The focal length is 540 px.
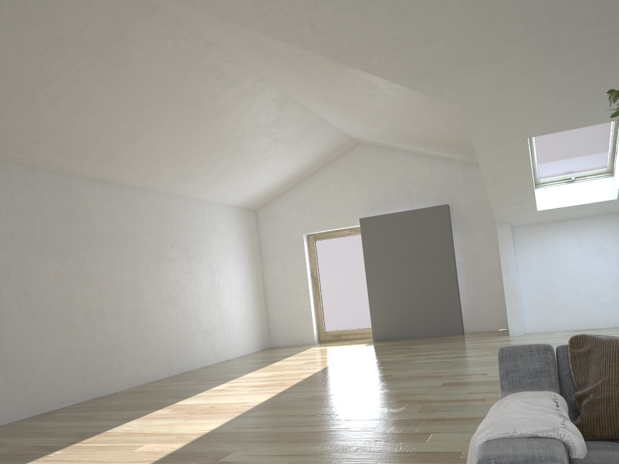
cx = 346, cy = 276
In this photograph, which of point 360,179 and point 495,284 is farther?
point 360,179

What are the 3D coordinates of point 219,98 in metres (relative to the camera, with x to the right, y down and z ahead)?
(-1.56, -2.18, 6.59)

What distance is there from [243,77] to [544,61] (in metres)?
3.39

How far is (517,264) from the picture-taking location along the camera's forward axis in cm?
828

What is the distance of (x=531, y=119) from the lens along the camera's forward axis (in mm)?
5891

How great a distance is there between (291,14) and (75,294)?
4.16m

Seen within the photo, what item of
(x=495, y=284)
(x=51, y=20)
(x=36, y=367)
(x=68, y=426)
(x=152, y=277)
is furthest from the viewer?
(x=495, y=284)

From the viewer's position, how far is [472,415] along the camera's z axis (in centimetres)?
375

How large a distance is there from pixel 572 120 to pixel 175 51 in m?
4.28

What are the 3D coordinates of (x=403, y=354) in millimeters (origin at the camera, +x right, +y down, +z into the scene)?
(782, 1079, 7377)

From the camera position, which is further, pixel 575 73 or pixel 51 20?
pixel 575 73

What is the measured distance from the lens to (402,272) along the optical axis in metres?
9.46

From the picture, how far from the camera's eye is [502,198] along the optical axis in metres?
7.49

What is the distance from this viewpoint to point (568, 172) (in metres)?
7.53

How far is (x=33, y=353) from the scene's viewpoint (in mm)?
5867

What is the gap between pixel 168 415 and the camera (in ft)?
16.3

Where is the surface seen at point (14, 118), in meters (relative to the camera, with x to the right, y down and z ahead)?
(-3.26, -1.55, 5.28)

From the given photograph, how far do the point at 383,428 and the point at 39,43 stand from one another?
4.28 meters

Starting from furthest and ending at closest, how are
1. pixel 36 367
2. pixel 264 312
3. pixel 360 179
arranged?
1. pixel 264 312
2. pixel 360 179
3. pixel 36 367

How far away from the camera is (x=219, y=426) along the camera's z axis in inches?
169

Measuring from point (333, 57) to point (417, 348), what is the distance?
4404 mm

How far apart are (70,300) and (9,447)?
235 centimetres
